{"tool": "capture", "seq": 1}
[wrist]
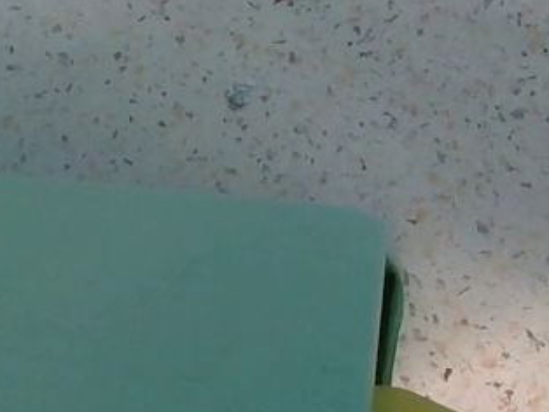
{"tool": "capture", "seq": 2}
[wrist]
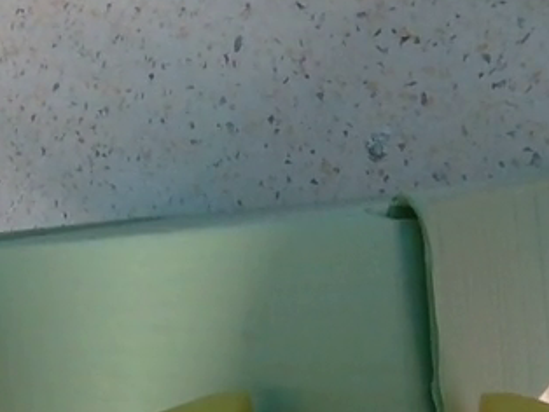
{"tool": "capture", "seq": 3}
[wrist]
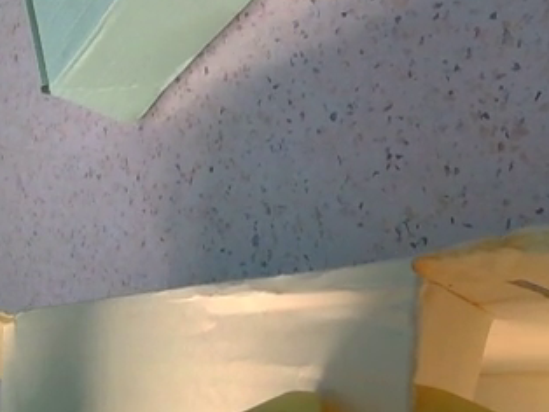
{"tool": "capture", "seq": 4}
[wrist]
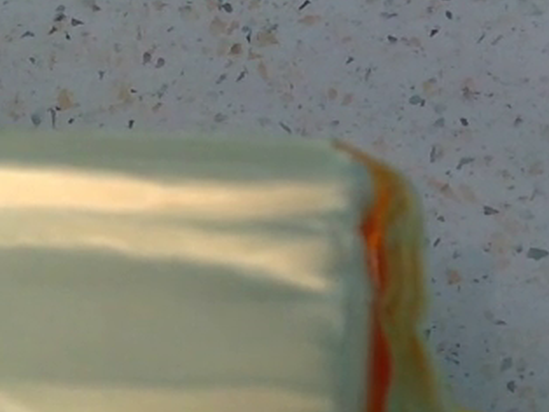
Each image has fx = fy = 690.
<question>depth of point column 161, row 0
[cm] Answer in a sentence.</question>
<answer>Looking through the camera, point column 161, row 0 is about 14.8 cm away.</answer>
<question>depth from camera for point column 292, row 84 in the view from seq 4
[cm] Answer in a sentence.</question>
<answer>The depth of point column 292, row 84 in the view from seq 4 is 13.9 cm.</answer>
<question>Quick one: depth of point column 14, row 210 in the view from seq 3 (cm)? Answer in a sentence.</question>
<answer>In camera coordinates, point column 14, row 210 in the view from seq 3 has a depth of 46.1 cm.</answer>
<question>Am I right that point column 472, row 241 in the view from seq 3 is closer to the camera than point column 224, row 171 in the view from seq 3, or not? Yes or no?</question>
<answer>yes</answer>
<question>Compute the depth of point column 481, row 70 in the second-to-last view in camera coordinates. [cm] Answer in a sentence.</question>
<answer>The depth at point column 481, row 70 in the second-to-last view is 18.0 cm.</answer>
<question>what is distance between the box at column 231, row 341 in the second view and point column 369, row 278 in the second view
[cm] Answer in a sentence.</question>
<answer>Point column 369, row 278 in the second view lies at a distance from the box at column 231, row 341 in the second view of about 2.4 cm.</answer>
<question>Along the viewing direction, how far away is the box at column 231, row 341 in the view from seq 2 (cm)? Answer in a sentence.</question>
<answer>Relative to the camera, the box at column 231, row 341 in the view from seq 2 sits at a depth of 9.9 cm.</answer>
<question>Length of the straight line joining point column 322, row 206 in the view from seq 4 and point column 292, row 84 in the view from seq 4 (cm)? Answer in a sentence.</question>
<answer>A straight line from point column 322, row 206 in the view from seq 4 to point column 292, row 84 in the view from seq 4 would be 2.6 cm long.</answer>
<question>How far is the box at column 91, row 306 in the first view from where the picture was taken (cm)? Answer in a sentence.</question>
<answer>From where the picture was taken, the box at column 91, row 306 in the first view is about 8.7 cm away.</answer>
